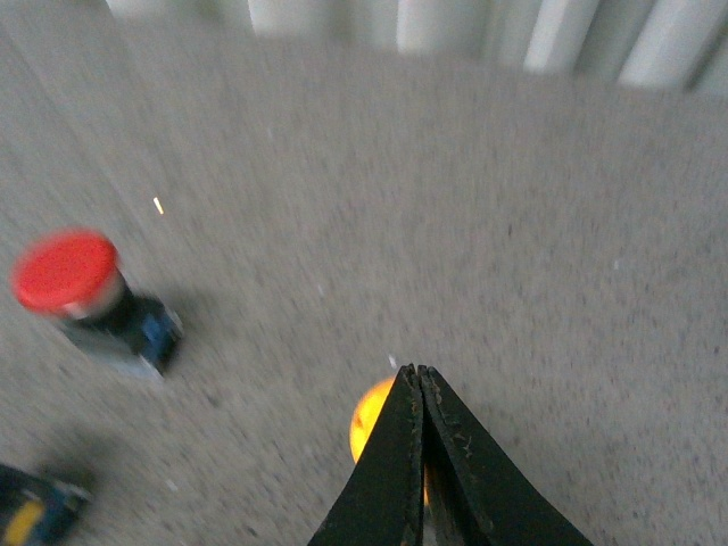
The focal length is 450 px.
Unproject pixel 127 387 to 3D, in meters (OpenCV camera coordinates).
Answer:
(-0.116, 0.053, 0.220)

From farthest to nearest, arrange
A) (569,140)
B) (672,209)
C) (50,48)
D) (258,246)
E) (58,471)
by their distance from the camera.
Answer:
(50,48)
(569,140)
(672,209)
(258,246)
(58,471)

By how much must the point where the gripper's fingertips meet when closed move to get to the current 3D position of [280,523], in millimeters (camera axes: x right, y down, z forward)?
(-43, 81, 88)

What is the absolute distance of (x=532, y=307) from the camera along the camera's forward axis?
0.810 ft

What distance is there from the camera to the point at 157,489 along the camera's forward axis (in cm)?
19.5

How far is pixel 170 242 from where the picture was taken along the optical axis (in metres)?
0.267

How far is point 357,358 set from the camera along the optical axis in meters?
0.229

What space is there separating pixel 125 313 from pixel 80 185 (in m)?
0.150

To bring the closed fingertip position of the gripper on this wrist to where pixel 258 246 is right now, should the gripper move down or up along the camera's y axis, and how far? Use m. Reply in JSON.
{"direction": "up", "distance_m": 0.041}

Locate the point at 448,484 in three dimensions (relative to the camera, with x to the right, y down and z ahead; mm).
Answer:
(13, 32, 71)

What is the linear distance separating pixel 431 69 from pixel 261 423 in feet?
0.986

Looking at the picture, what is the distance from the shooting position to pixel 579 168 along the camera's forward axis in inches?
12.07

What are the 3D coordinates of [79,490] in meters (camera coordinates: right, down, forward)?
(-0.121, 0.090, 0.190)

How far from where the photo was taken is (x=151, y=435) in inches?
8.18

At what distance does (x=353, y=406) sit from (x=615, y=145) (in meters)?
0.264

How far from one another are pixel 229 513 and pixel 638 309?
231 millimetres

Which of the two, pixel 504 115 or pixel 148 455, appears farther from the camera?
pixel 504 115

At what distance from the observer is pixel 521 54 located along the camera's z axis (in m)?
0.391

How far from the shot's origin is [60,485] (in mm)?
179

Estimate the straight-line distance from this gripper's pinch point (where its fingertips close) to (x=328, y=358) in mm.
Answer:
133

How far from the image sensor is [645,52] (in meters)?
0.376

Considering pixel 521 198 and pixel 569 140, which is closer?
pixel 521 198

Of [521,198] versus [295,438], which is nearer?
[295,438]

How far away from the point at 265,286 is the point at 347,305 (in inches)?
1.86

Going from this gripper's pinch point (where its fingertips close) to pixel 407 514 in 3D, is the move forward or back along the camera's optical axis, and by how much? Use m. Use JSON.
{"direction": "back", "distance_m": 0.041}

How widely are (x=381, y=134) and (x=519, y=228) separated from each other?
0.118 metres

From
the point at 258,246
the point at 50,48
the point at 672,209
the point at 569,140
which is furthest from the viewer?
the point at 50,48
